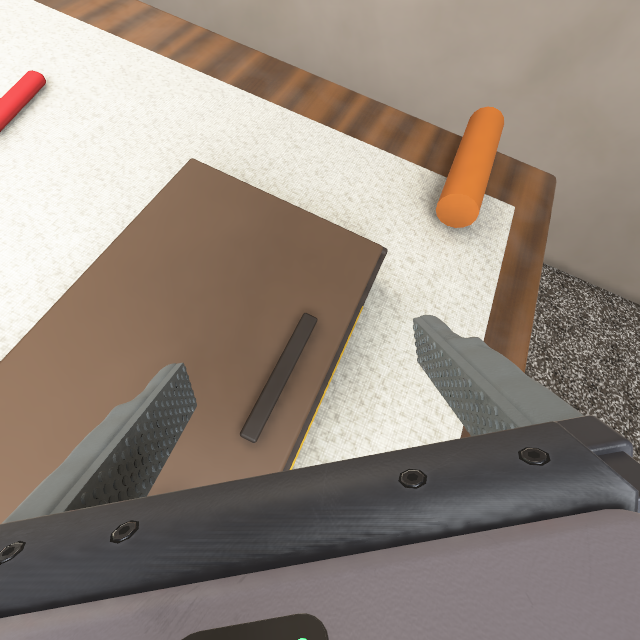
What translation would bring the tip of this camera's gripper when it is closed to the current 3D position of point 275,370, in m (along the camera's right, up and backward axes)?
(-0.022, -0.014, -0.077)

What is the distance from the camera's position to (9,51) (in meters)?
0.45

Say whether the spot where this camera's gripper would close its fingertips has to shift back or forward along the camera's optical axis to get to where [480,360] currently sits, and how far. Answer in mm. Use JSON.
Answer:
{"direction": "back", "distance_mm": 61}

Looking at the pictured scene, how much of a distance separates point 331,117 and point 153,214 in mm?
290

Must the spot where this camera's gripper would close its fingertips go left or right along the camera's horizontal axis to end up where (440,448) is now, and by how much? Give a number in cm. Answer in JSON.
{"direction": "right", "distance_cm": 3.1}

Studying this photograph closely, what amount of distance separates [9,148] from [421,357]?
1.495 feet

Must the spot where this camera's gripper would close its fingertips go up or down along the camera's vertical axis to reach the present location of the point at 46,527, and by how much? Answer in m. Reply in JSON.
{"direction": "down", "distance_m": 0.018}

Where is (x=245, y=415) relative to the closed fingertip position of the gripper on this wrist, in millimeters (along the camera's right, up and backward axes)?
(-41, -42, -66)

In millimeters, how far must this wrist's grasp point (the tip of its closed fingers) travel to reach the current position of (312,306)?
115

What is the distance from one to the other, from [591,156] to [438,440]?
1174 mm

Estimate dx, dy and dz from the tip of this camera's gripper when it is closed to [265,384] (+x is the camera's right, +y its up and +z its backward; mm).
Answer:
(-29, -24, -78)

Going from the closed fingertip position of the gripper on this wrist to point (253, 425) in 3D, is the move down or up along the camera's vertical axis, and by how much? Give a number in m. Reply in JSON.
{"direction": "down", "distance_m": 0.047}

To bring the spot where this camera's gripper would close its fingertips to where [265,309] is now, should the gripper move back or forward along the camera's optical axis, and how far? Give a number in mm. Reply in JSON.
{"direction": "forward", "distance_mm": 103}

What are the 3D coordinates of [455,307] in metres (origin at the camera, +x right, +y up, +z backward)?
(0.134, 0.012, -0.377)

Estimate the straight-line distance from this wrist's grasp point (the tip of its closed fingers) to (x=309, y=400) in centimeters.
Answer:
8.6

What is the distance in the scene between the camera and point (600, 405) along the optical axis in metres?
1.21

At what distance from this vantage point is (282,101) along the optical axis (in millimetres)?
485

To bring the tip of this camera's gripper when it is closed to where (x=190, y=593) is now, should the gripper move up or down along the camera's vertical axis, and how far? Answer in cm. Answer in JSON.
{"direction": "down", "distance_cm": 1.6}

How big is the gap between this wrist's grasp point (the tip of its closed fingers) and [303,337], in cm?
9.2

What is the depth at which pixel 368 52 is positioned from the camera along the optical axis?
43.40 inches
